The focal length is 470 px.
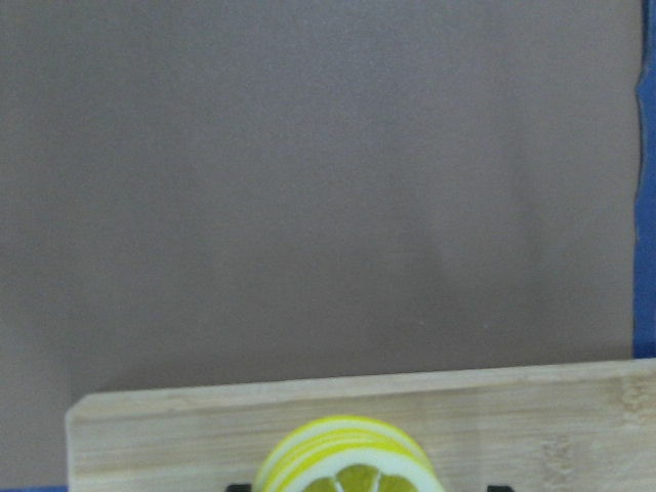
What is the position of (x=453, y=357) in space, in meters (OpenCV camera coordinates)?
(0.046, 0.042, 0.175)

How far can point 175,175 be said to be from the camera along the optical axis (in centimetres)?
16.4

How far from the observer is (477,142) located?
0.576 ft

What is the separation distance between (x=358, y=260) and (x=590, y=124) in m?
0.103

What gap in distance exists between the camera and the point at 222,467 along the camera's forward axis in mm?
148

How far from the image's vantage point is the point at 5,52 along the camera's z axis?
0.158m

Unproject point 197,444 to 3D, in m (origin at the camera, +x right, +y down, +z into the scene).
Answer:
(-0.041, 0.062, 0.147)

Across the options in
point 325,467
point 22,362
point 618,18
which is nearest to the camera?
point 325,467

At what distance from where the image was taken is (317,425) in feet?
0.490

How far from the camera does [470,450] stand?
6.15 inches

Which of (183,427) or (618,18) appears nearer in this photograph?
(183,427)

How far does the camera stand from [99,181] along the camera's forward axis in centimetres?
16.2

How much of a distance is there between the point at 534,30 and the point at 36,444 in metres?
0.231

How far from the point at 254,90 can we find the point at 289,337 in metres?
0.088

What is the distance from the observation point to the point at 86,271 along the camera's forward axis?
0.161 m

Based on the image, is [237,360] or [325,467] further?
[237,360]

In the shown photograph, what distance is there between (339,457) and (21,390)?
110 millimetres

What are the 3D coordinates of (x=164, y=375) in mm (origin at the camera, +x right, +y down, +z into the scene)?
(-57, 45, 164)

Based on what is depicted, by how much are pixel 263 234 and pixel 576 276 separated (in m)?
0.119

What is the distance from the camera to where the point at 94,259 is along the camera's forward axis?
162 mm

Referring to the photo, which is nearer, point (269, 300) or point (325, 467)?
point (325, 467)

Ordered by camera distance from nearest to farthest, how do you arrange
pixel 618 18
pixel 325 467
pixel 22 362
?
pixel 325 467 → pixel 22 362 → pixel 618 18
